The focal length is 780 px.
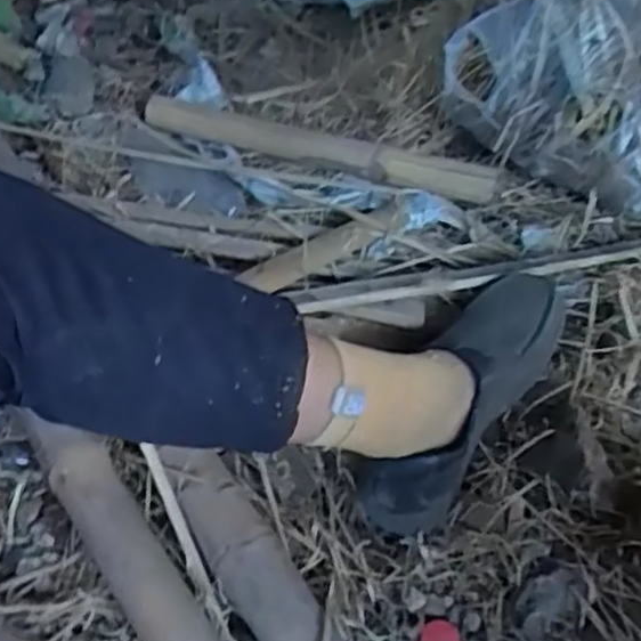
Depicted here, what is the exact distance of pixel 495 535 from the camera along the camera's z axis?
25.59 inches

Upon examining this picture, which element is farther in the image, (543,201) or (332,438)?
(543,201)

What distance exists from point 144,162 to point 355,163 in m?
0.244

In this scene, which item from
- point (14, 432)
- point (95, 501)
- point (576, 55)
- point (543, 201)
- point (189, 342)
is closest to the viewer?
point (189, 342)

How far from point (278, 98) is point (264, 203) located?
0.692 feet

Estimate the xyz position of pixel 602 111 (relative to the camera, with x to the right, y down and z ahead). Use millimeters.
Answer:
(294, -219, 821)

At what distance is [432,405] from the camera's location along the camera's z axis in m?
0.638

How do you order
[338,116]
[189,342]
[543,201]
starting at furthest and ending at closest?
[338,116] → [543,201] → [189,342]

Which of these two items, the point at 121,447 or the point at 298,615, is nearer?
the point at 298,615

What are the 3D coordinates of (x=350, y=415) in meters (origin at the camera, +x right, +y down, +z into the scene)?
(0.022, 0.071, 0.595)

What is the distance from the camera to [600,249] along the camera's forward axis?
81.4 cm

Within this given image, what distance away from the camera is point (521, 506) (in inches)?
25.85

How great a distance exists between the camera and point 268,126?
37.50 inches

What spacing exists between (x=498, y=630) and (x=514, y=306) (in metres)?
0.271

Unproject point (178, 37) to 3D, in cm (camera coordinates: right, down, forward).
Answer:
(-20.2, -40.4, 108.5)

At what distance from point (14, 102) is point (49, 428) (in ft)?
1.647

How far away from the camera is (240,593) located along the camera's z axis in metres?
0.570

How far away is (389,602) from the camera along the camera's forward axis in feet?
2.047

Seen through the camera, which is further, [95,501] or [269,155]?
[269,155]

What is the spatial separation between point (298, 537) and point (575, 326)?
0.360 metres

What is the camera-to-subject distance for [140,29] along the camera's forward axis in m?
1.169

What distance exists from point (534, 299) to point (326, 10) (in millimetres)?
690

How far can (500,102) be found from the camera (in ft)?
2.920
